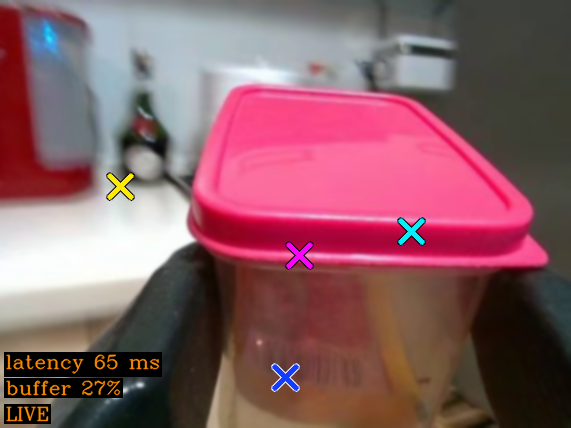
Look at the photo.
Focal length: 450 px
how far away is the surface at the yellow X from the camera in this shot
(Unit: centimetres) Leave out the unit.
85.9

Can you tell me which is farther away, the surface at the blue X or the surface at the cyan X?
surface at the blue X

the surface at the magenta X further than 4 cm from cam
yes

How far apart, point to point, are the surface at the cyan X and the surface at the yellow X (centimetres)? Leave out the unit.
85.6

